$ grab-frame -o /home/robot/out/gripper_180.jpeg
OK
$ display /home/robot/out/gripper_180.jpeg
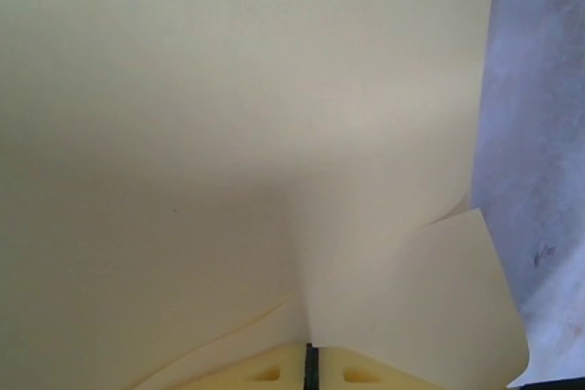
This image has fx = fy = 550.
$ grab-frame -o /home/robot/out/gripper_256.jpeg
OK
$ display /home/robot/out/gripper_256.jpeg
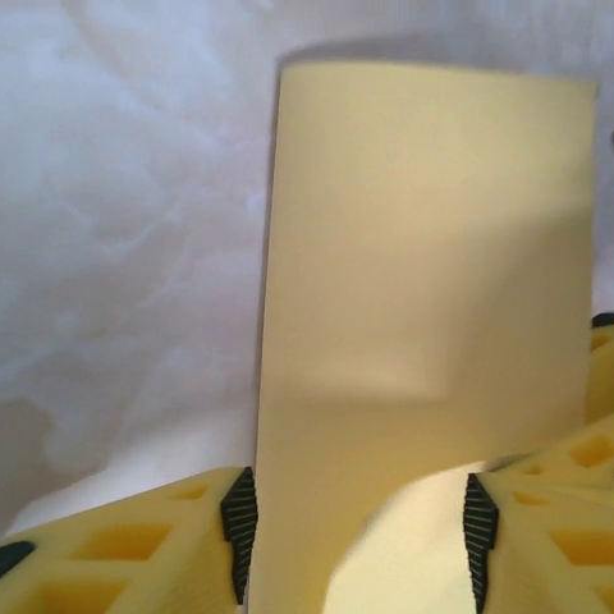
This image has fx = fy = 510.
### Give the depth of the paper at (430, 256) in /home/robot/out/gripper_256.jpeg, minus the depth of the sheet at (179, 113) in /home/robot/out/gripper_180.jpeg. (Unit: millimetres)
76 millimetres

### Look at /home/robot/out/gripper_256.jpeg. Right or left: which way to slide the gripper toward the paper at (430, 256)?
right

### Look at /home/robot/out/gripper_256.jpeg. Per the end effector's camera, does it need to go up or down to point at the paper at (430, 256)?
up

